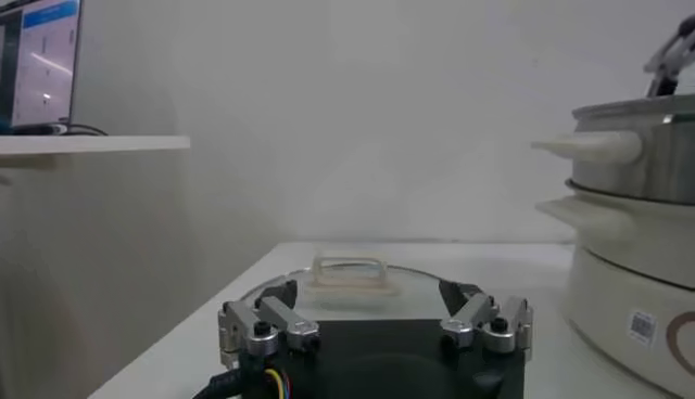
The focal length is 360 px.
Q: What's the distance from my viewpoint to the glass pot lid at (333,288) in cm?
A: Approximately 40.9 centimetres.
